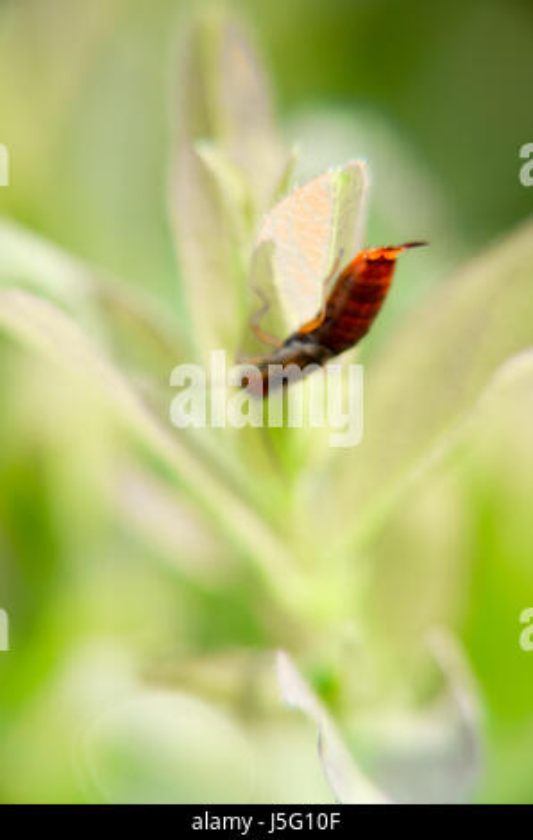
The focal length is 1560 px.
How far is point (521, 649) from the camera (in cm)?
10.9
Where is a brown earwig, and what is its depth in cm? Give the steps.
Pixel: (329, 322)
Edge pixels: (254, 394), (423, 242)
Size in pixels = √((423 − 254)² + (394 − 242)²) = 227 px
Real size ≈ 1.3 cm
Distance from the camera = focal length × real size / size in pixels = 1560 × 1.3 / 227 = 8.9 cm
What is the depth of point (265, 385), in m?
0.089
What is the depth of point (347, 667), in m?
0.098
